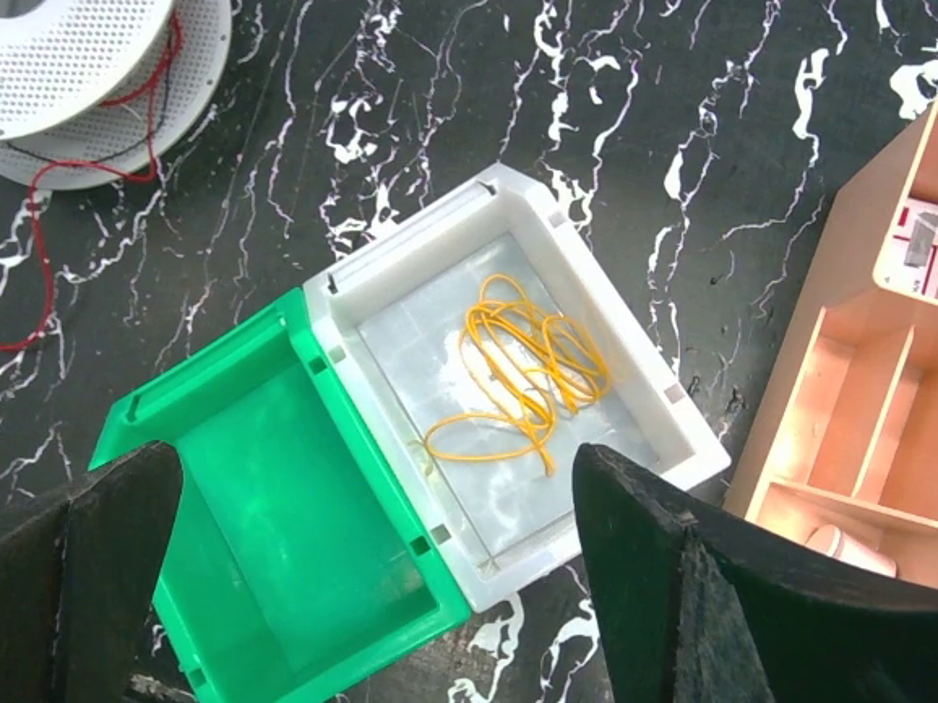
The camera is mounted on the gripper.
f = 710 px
- The white perforated spool stays put; if you carried the orange desk organizer @ 922,353 there, would you move it right or left across the image?
= left
- Toward which side of the frame must the orange desk organizer @ 922,353 be moved to get to the white bin @ 669,408? Say left or right.
= left
- Which way across the photo must the orange desk organizer @ 922,353 be dragged so that it reaches the green bin @ 289,547? Answer right or left.
= left
- Relative to the photo, should the green bin @ 289,547 be pushed down or up so it arrives at the white bin @ 669,408?
= up
